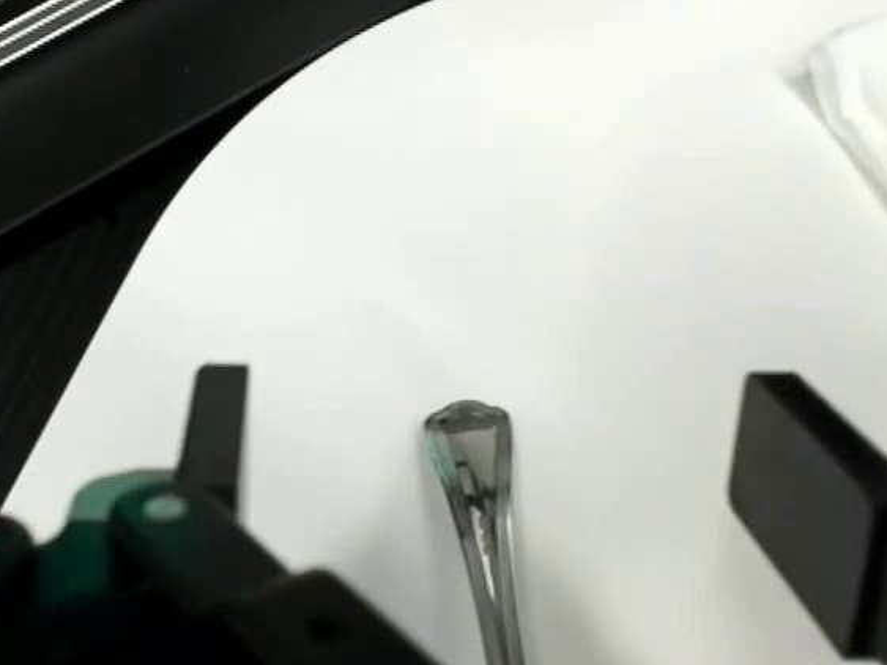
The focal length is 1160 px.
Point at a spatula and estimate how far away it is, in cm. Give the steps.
Pixel: (487, 531)
Opposite edges: (466, 400), (481, 641)
Span in pixels = √((481 - 466)² + (641 - 400)²) = 241 px
Physical span ≈ 5.5 cm
Depth = focal length · physical span / span in pixels = 1160 · 5.5 / 241 = 26.5 cm
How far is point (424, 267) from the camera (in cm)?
29.4
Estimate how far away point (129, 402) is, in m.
0.288
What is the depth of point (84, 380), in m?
0.293
